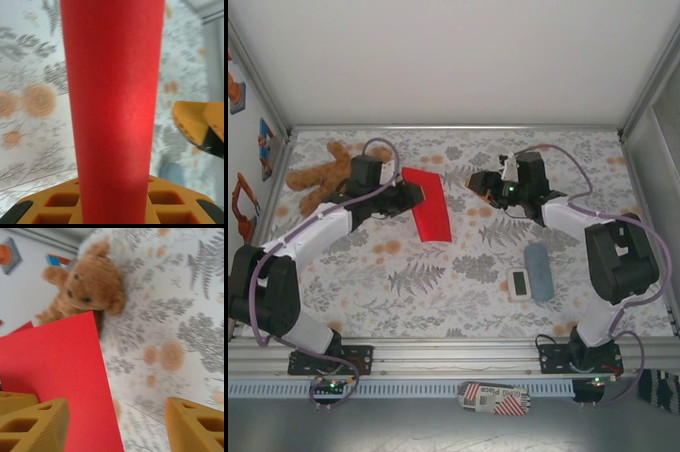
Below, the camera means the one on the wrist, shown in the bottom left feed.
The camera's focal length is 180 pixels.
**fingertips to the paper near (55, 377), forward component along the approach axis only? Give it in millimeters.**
78

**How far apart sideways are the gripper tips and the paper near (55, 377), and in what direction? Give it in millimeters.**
left by 60

